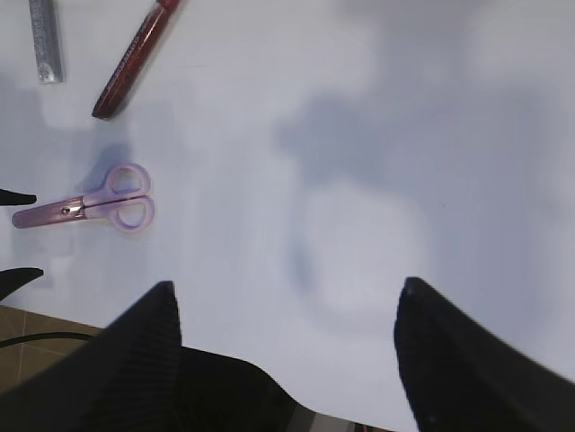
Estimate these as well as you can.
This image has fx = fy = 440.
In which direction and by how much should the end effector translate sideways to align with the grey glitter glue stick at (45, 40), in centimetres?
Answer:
18.2 centimetres to the left
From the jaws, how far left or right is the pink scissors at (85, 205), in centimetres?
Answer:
15.3 centimetres to the left
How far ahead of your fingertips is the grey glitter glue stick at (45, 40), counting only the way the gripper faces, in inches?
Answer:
10.8 inches
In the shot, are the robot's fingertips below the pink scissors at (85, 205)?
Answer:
Yes
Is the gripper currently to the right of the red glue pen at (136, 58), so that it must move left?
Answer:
Yes
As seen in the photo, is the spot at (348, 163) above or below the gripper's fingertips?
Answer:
Above
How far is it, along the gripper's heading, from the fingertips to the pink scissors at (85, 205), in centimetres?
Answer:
22.0 centimetres
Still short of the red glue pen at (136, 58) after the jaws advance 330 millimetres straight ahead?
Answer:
No
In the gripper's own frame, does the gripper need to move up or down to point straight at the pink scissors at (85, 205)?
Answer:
Down
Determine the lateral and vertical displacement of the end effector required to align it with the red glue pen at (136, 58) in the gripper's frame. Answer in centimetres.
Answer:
10.6 centimetres to the left, 3.1 centimetres up
